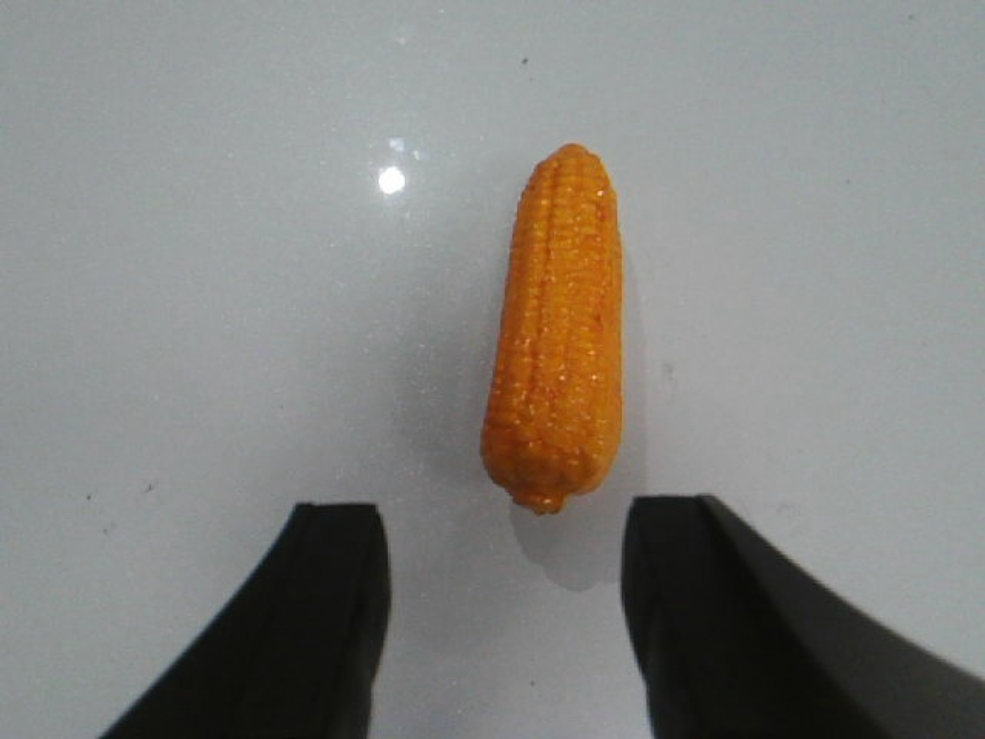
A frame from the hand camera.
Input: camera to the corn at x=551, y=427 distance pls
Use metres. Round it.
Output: 0.23 metres.
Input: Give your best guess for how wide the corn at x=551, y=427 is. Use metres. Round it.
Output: 0.04 metres.
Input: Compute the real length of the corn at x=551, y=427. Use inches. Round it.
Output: 5 inches.
